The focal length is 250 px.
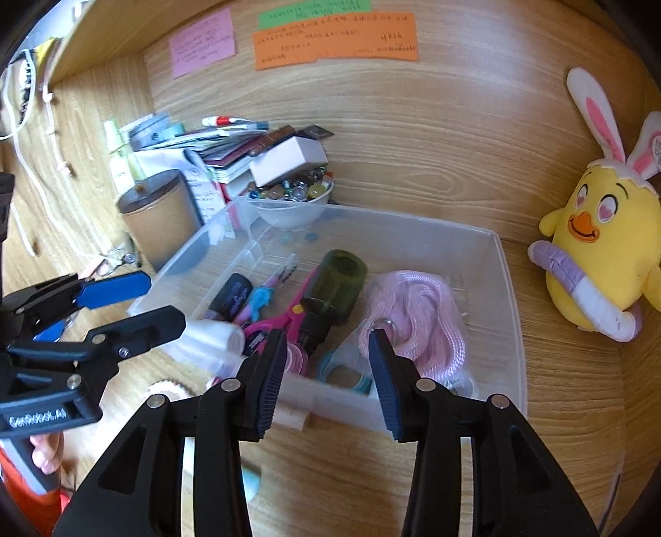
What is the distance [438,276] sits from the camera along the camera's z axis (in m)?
0.21

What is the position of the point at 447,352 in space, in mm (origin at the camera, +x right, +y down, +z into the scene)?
(74, 47, 139)

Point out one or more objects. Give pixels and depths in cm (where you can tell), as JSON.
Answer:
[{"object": "clear plastic bin", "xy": [505, 330]}, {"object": "tape roll", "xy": [343, 373], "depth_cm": 18.3}, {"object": "dark green bottle", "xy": [341, 281], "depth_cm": 19.8}, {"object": "yellow plush chick", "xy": [607, 248]}]

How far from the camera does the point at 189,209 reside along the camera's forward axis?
266 mm

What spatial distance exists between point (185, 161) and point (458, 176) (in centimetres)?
31.4

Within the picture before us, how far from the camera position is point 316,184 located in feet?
0.93

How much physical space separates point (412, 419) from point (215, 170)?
11.74 inches

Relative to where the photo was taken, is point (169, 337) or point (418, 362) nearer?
point (169, 337)

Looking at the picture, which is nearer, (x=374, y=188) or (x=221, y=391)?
(x=221, y=391)

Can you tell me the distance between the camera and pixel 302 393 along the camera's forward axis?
0.12m

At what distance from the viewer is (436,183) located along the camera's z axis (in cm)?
28.0

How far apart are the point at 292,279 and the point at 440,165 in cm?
21.6

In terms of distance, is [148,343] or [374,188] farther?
[374,188]

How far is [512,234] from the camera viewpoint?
274 millimetres

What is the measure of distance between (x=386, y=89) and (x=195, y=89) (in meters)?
0.30

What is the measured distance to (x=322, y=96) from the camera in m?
0.26

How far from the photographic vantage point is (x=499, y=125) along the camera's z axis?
0.20 meters

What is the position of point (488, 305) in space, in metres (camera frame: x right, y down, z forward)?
(0.125, 0.023, 0.168)
